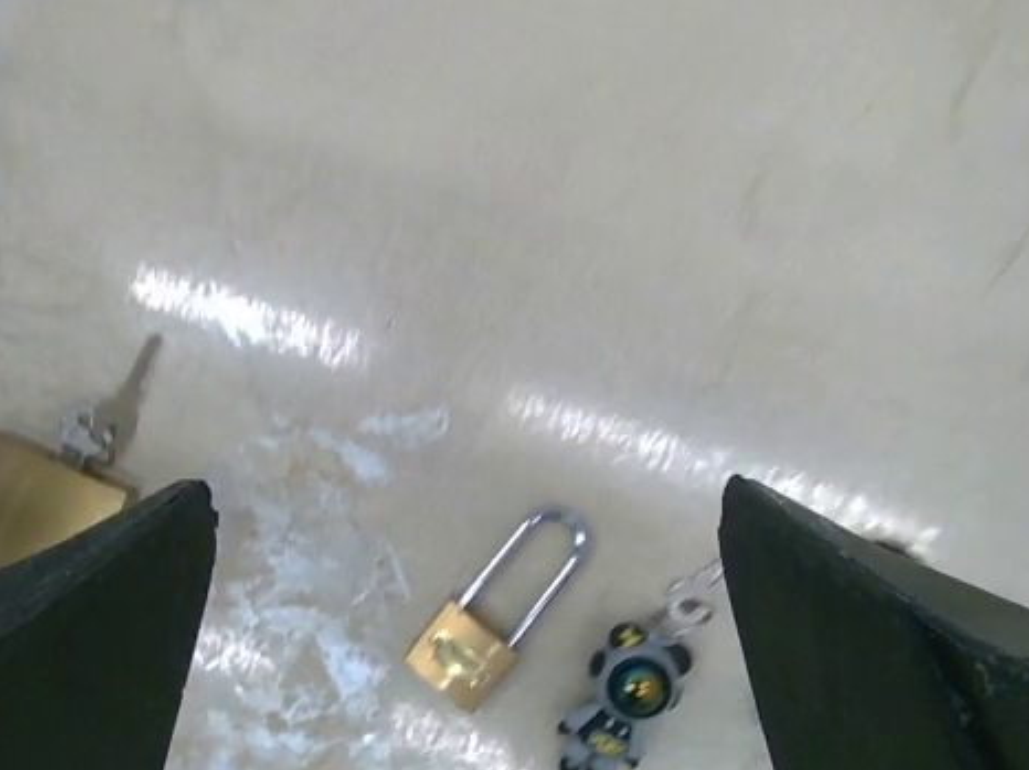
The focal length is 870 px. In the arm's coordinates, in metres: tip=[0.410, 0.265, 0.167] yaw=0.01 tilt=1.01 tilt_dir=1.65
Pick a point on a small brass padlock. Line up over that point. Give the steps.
Small brass padlock: at (467, 651)
Going straight down, the gripper lands at: (513, 503)
Gap right in the picture ~ -0.015 m
Gap up in the picture ~ -0.050 m
Picture right, in the arm's axes = (cos(yaw), sin(yaw)) = (cos(0.01), sin(0.01)) = (1.000, 0.010)
Picture up, in the arm's axes = (-sin(yaw), cos(yaw)) = (-0.010, 1.000)
Move = gap right * picture right + gap up * picture up = -0.015 * (1.000, 0.010) + (-0.050) * (-0.010, 1.000) = (-0.014, -0.050) m
Goal = tip + move = (0.410, 0.265) + (-0.014, -0.050) = (0.396, 0.215) m
Length of the move = sqrt((-0.014)**2 + (-0.050)**2) = 0.052 m
Already lined up (within 0.02 m)? 0.052 >= 0.02, so no
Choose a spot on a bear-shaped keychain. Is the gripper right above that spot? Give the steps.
Bear-shaped keychain: at (626, 702)
Going straight down, the gripper lands at: (513, 503)
Gap right in the picture ~ 0.036 m
Gap up in the picture ~ -0.062 m
Picture right, in the arm's axes = (cos(yaw), sin(yaw)) = (cos(0.01), sin(0.01)) = (1.000, 0.010)
Picture up, in the arm's axes = (-sin(yaw), cos(yaw)) = (-0.010, 1.000)
Move = gap right * picture right + gap up * picture up = 0.036 * (1.000, 0.010) + (-0.062) * (-0.010, 1.000) = (0.037, -0.062) m
Goal = tip + move = (0.410, 0.265) + (0.037, -0.062) = (0.447, 0.203) m
Length of the move = sqrt(0.037**2 + (-0.062)**2) = 0.072 m
Lined up (within 0.02 m)? 0.072 >= 0.02, so no
